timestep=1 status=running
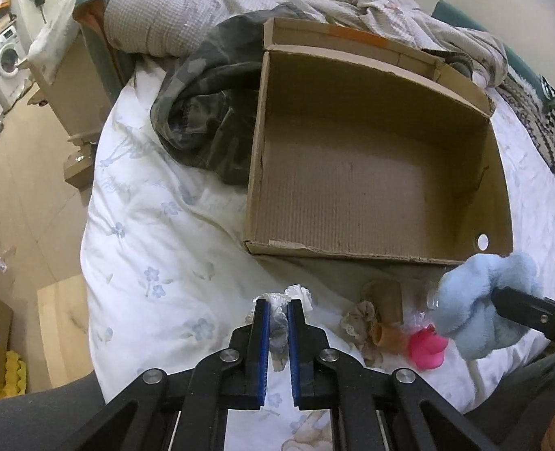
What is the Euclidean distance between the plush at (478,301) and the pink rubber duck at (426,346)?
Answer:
125 millimetres.
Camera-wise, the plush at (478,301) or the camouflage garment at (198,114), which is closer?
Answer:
The plush.
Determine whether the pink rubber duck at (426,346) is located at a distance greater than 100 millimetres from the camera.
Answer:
Yep.
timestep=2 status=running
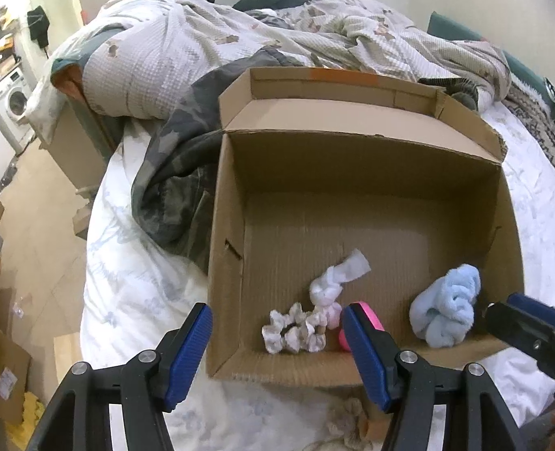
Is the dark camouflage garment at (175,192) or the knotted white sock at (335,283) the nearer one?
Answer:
The knotted white sock.
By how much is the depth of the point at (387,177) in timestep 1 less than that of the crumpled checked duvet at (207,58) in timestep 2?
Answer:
85 millimetres.
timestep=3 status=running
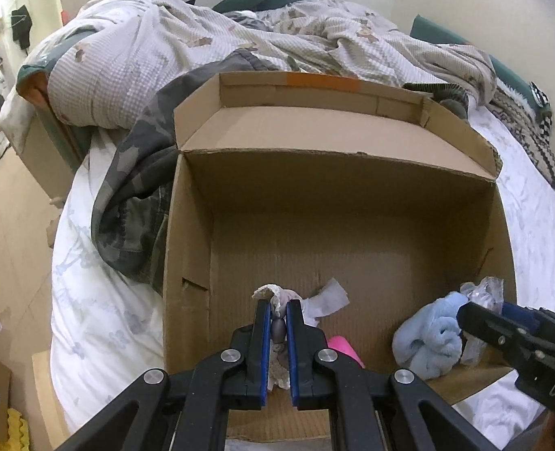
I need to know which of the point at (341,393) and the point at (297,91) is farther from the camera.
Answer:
The point at (297,91).
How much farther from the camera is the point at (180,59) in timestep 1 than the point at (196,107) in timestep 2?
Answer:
47 millimetres.
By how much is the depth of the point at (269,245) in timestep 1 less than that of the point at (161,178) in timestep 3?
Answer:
85 millimetres.
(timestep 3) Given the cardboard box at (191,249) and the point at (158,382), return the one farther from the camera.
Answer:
The cardboard box at (191,249).
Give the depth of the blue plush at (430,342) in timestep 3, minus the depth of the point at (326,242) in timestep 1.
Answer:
-100 millimetres.
